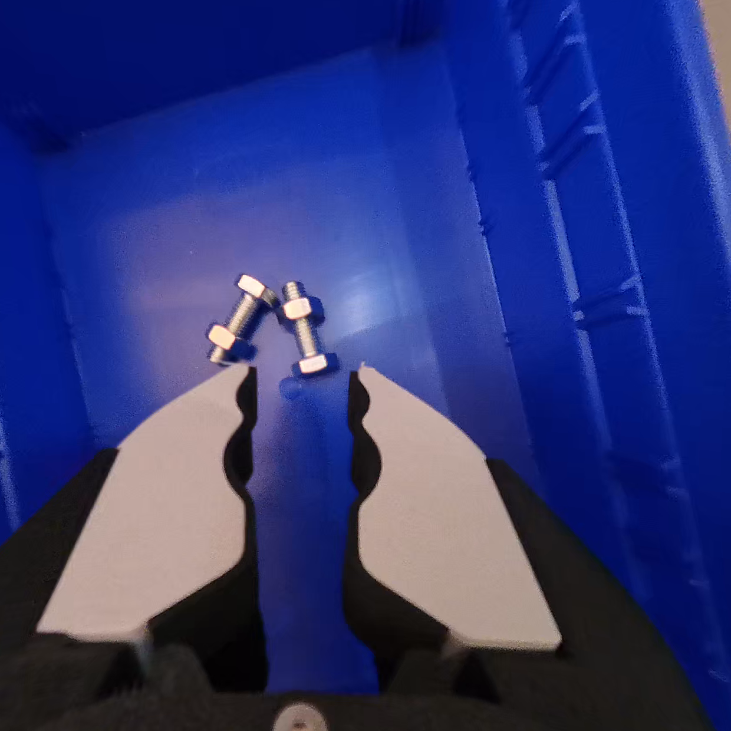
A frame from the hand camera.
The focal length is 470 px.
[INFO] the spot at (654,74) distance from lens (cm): 11
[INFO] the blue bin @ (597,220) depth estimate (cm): 14
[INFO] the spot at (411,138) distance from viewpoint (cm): 21
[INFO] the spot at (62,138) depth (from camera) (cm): 20
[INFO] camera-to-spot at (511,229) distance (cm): 18
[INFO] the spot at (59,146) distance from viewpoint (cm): 20
